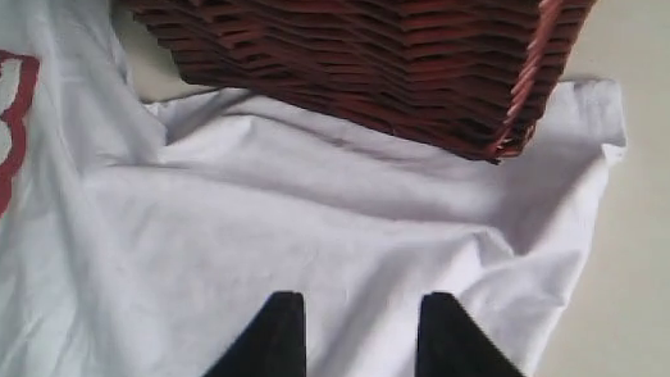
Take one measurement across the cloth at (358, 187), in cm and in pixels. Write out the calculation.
True size ≈ 35.4 cm
Edges: (12, 187), (604, 187)
Size in pixels = 604 − 12 = 592 px
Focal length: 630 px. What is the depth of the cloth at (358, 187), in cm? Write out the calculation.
Depth = focal length × true size / size in pixels = 630 × 35.4 / 592 = 37.7 cm
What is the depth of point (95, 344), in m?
0.358
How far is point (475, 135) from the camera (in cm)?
33.9
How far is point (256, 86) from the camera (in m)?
0.375
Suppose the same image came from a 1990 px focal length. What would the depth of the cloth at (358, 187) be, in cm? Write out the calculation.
Depth = focal length × true size / size in pixels = 1990 × 35.4 / 592 = 119.0 cm
